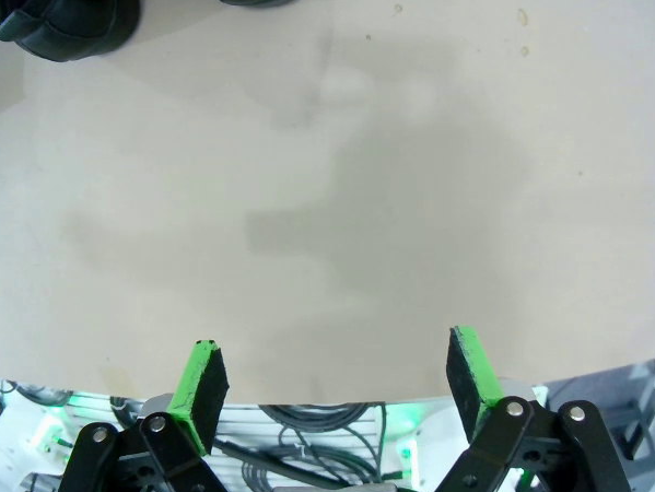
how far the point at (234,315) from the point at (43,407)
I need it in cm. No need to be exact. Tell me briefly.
Around 63 cm, point to point.
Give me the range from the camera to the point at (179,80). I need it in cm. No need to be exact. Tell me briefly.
I'd say 23 cm.
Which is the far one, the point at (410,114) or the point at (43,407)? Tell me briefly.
The point at (43,407) lies farther out.
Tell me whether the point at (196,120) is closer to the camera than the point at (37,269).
Yes.
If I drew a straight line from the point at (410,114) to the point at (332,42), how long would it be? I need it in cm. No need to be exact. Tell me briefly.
Straight line: 6 cm.
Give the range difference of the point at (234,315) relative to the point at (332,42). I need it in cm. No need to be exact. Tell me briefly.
I'd say 8 cm.
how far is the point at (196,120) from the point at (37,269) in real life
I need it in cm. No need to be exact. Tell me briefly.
Roughly 22 cm.
